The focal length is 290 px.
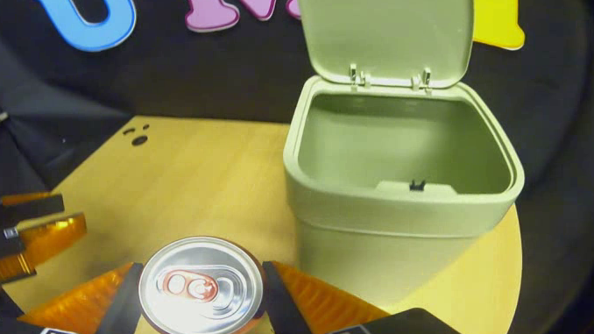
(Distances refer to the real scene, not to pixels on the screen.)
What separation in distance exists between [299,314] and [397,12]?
297 millimetres

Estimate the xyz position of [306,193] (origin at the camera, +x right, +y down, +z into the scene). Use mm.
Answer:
(7, 20, 196)

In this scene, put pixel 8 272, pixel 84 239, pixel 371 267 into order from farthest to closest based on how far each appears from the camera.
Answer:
pixel 84 239
pixel 371 267
pixel 8 272

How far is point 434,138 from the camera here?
36.2 cm

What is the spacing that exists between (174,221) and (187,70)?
0.39m

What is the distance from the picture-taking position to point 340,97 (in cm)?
33.0

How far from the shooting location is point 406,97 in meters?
0.32

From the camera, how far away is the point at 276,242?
18.34 inches

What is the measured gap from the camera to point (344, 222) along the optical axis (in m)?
0.21

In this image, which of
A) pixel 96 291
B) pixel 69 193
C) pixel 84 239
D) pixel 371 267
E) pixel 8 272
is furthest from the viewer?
pixel 69 193

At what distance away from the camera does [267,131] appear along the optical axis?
2.376ft

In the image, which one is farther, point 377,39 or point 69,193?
point 69,193

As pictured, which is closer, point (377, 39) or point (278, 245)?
point (377, 39)

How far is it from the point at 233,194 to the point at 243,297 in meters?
0.45

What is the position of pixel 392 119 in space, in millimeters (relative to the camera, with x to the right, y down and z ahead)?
(132, -67, 359)

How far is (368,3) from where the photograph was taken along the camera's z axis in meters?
0.24

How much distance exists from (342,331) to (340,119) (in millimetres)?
321

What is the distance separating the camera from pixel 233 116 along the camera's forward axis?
72.8 centimetres

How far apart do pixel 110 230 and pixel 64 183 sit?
321mm

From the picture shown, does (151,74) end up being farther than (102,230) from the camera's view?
Yes

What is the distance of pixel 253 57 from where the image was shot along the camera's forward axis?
1.724ft

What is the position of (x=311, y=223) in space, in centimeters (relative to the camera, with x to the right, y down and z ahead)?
(1.3, 4.9, 21.9)

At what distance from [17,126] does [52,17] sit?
506mm
